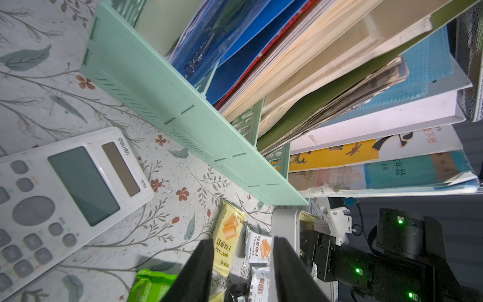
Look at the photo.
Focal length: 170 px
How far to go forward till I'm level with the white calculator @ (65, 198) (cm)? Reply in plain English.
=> The axial distance from the jaws to the white calculator @ (65, 198) is 3.8 cm.
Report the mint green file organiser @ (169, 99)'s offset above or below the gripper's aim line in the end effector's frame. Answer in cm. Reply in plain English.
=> The gripper's vertical error to the mint green file organiser @ (169, 99), expressed in its own frame, is 5.6 cm up.
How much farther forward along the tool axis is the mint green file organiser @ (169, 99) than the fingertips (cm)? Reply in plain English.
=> The gripper's remaining advance to be level with the mint green file organiser @ (169, 99) is 10.1 cm.
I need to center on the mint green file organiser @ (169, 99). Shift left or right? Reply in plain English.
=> With the gripper as reference, the mint green file organiser @ (169, 99) sits to the left.
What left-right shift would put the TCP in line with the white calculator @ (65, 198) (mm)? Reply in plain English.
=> The sideways correction needed to align the end effector with the white calculator @ (65, 198) is 134 mm left.
